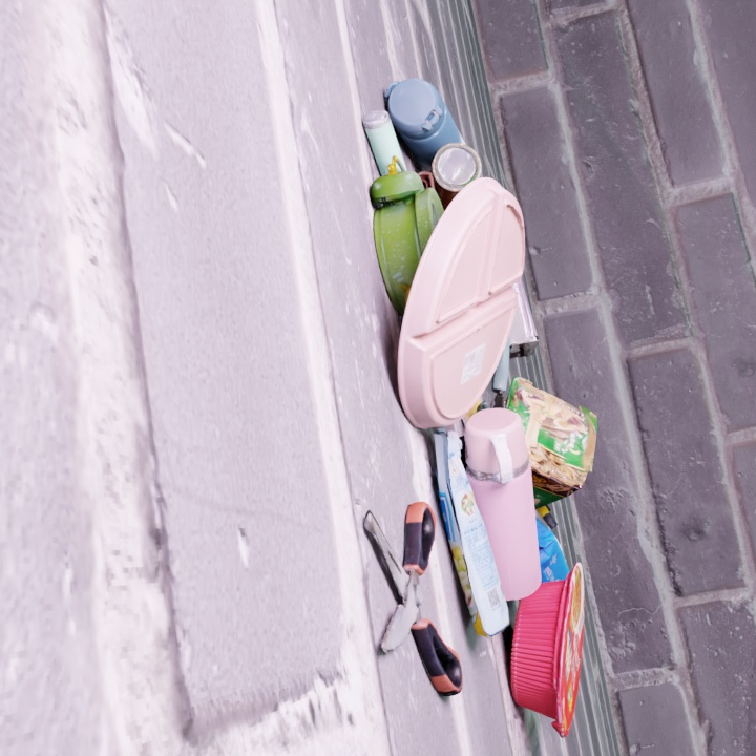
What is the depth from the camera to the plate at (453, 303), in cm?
85.5
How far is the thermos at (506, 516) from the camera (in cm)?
96.7
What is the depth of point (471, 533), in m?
0.88
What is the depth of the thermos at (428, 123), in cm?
113.7
